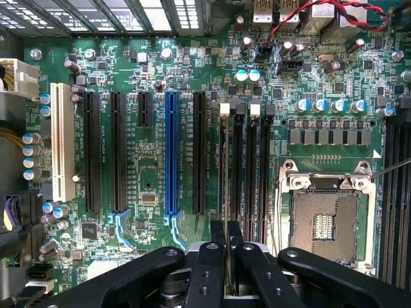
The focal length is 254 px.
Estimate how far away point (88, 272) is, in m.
0.195
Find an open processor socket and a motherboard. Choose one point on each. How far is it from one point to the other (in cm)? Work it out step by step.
Open processor socket: at (327, 221), depth ~ 19.2 cm
Motherboard: at (149, 174), depth ~ 19.6 cm
Difference in the image plane ~ 14.0 cm
Depth difference = 19.6 - 19.2 = 0.4 cm
Total distance = sqrt(difference in the image plane**2 + depth difference**2) = sqrt(14.0**2 + 0.4**2) = 14.0 cm
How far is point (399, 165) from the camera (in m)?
0.161
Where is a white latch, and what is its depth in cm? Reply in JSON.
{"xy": [225, 108], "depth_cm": 17.3}
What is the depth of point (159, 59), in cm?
19.0
